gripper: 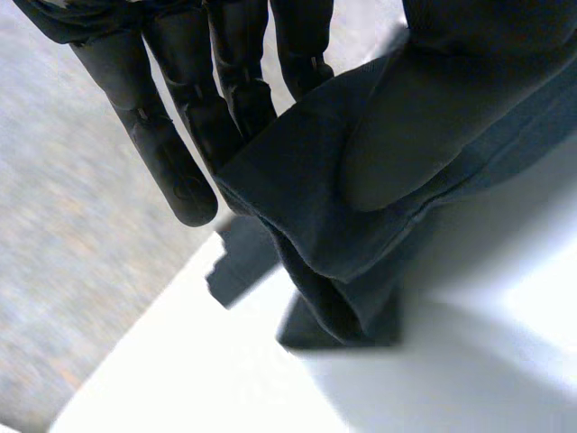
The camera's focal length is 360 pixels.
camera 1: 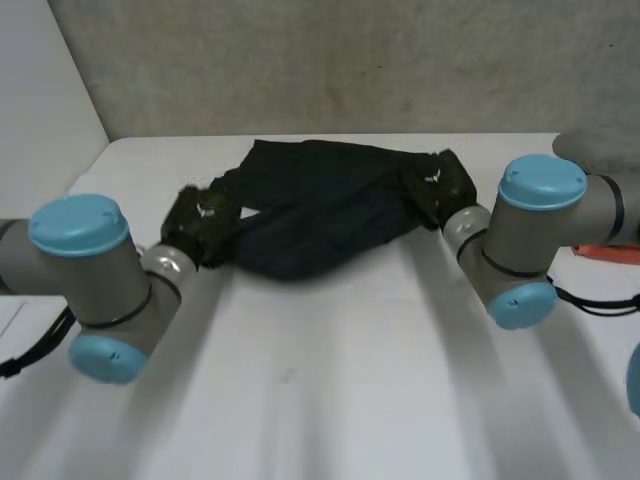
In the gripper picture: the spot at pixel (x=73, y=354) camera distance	21.3 inches
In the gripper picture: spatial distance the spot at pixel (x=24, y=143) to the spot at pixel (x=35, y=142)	0.5 inches
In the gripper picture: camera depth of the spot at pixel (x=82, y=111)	20.2 inches
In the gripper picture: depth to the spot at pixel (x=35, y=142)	19.5 inches
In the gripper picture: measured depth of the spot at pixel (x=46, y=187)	19.9 inches
